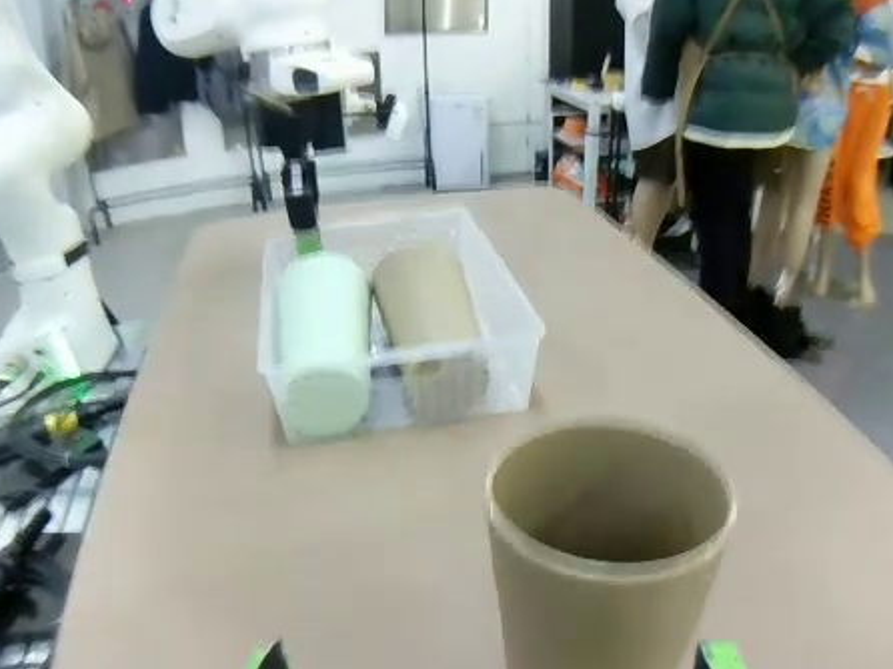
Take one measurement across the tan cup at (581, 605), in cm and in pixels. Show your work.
Actual size ≈ 7.0 cm
Endpoints: (499, 605), (703, 605)
Apparent size = 703 − 499 = 204 px
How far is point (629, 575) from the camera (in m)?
0.209
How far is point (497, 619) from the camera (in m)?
0.401
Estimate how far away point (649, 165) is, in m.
2.317
